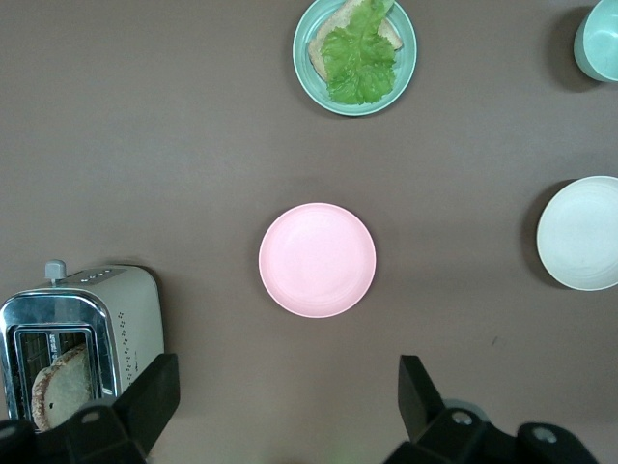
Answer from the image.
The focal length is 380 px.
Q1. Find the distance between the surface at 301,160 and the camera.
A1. 63.8 centimeters

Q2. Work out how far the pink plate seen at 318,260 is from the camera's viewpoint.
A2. 65.5 centimeters

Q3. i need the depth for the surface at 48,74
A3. 61.6 centimeters

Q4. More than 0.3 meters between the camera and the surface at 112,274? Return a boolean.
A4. true

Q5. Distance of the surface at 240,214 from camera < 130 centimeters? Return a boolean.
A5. true

